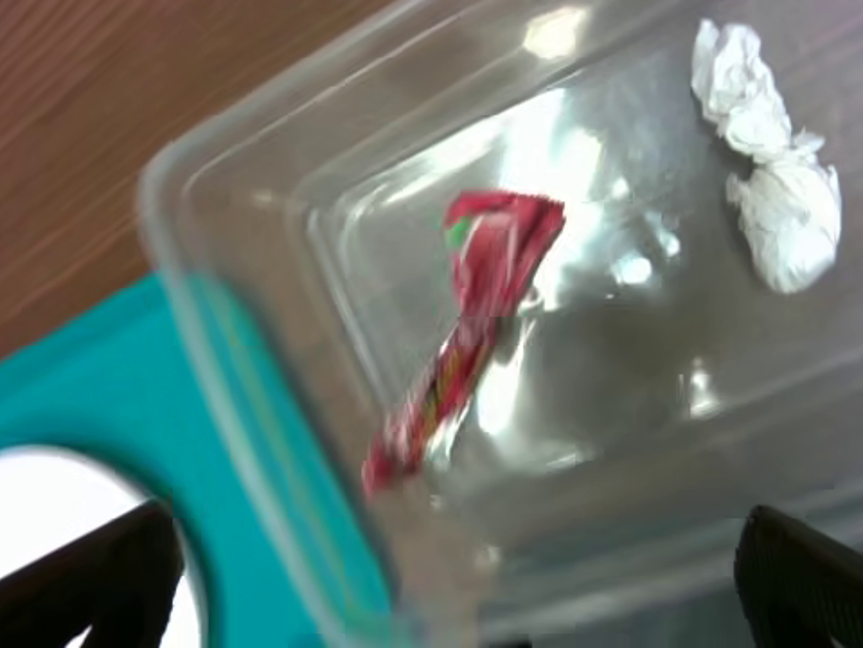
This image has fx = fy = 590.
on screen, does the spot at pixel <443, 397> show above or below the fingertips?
Above.
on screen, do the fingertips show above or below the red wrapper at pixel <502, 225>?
Below.
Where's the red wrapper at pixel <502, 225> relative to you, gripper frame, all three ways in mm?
19 millimetres right / 6 millimetres up / 167 millimetres forward.
